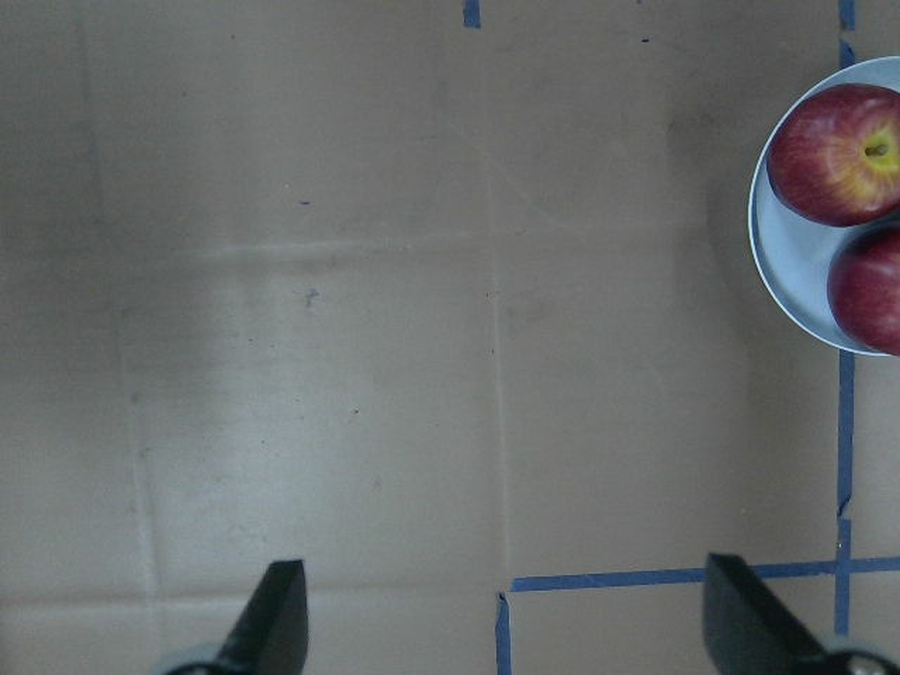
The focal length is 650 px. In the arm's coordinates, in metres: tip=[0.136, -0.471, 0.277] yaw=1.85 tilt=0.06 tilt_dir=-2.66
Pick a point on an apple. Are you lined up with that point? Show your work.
Apple: at (833, 162)
Going straight down, the gripper lands at: (477, 403)
Gap right in the image ≈ 0.192 m
Gap up in the image ≈ 0.137 m
Image right, in the arm's axes = (cos(yaw), sin(yaw)) = (cos(1.85), sin(1.85)) = (-0.276, 0.961)
Image up, in the arm's axes = (-sin(yaw), cos(yaw)) = (-0.961, -0.276)
Move = gap right · image right + gap up · image up = 0.192 · (-0.276, 0.961) + 0.137 · (-0.961, -0.276) = (-0.185, 0.147) m
New position = tip + move = (0.136, -0.471) + (-0.185, 0.147) = (-0.049, -0.324) m
Length of the move = √((-0.185)² + 0.147²) = 0.236 m
Lined up (within 0.02 m)? 0.236 ≥ 0.02, so no
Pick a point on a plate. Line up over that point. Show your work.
Plate: at (795, 249)
Going straight down, the gripper lands at: (477, 403)
Gap right in the image ≈ 0.204 m
Gap up in the image ≈ 0.097 m
Image right, in the arm's axes = (cos(yaw), sin(yaw)) = (cos(1.85), sin(1.85)) = (-0.276, 0.961)
Image up, in the arm's axes = (-sin(yaw), cos(yaw)) = (-0.961, -0.276)
Move = gap right · image right + gap up · image up = 0.204 · (-0.276, 0.961) + 0.097 · (-0.961, -0.276) = (-0.150, 0.169) m
New position = tip + move = (0.136, -0.471) + (-0.150, 0.169) = (-0.014, -0.302) m
Length of the move = √((-0.150)² + 0.169²) = 0.226 m
Lined up to begin with (within 0.02 m)? 0.226 ≥ 0.02, so no
